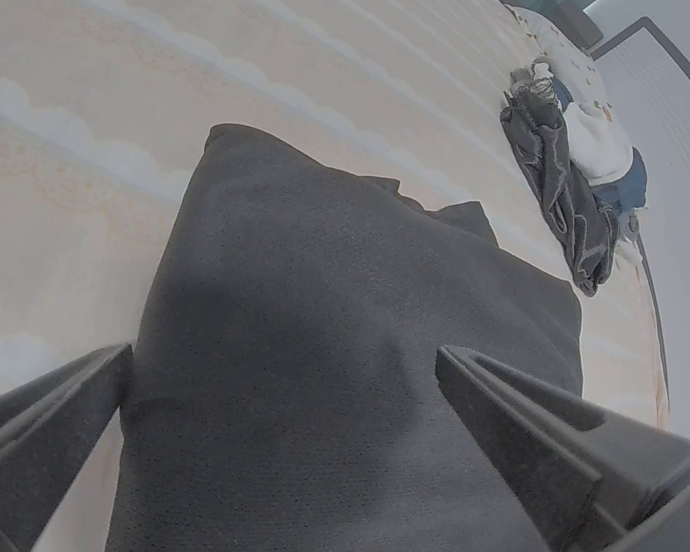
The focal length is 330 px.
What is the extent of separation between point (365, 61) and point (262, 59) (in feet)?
0.31

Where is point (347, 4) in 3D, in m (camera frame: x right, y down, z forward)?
(0.012, -0.229, 0.222)

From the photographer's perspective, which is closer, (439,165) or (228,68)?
(228,68)

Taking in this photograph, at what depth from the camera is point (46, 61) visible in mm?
78

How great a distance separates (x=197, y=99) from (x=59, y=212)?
7.7 centimetres

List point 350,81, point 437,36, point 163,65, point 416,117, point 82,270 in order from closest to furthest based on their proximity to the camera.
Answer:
1. point 82,270
2. point 163,65
3. point 350,81
4. point 416,117
5. point 437,36

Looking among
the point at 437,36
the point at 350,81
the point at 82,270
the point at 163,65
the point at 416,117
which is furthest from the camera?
the point at 437,36

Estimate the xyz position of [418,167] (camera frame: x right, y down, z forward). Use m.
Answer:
(0.051, -0.070, 0.212)

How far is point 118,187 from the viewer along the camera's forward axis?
0.313 ft

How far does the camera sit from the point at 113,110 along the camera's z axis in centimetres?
9.6

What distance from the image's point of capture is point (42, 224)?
77 mm

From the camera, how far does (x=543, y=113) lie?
330 millimetres

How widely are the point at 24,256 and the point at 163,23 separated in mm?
130

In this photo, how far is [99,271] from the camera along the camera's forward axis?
3.48 inches

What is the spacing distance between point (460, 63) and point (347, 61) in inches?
8.77

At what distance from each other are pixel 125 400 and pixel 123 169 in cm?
7.9

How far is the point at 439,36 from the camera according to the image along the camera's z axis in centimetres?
32.8

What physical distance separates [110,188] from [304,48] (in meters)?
0.15

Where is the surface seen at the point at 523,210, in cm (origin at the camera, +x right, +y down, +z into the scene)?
(17.8, -5.6, 30.9)

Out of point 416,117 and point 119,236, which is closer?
point 119,236

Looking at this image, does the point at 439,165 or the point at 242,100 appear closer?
the point at 242,100

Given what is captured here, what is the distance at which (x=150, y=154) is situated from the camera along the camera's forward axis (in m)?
0.10

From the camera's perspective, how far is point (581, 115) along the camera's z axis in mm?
354
